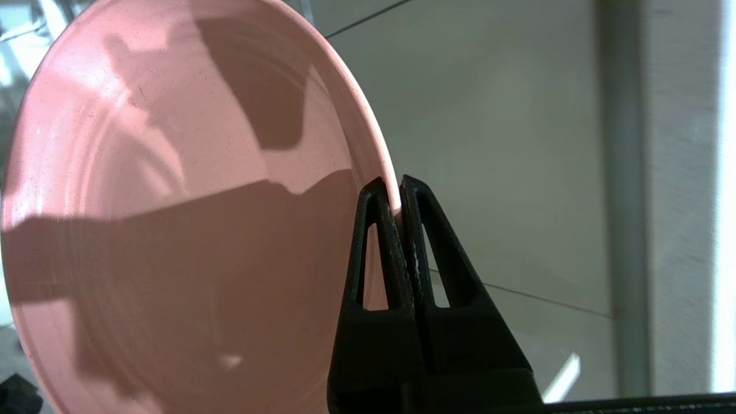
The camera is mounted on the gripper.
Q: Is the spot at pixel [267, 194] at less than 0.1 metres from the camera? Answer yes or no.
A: no
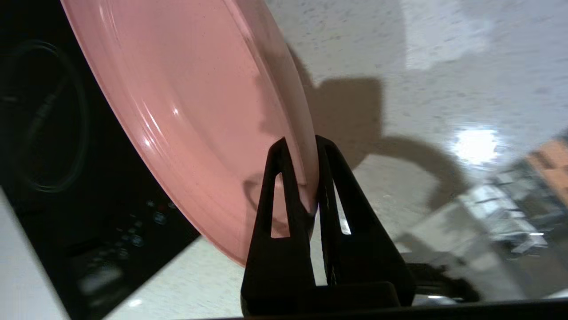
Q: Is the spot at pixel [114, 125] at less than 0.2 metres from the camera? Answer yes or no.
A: no
